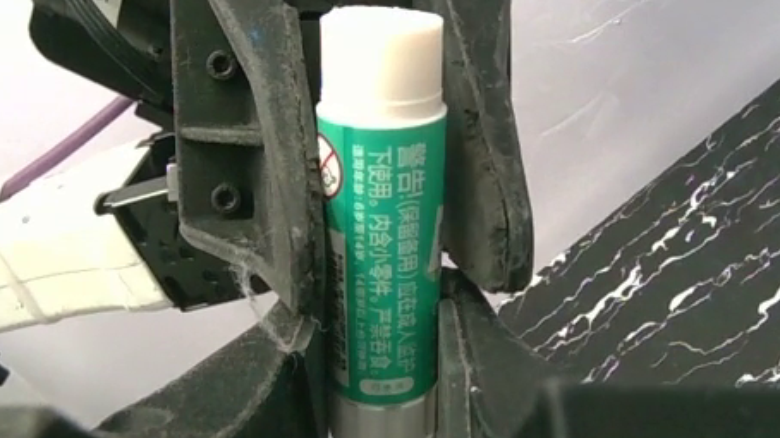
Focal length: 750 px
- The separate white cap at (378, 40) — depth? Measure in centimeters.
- 9.9 cm
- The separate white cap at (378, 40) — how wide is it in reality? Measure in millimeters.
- 17 mm
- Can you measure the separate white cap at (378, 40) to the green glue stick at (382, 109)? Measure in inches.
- 0.4 in
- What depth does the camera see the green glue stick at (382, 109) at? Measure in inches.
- 4.0 in
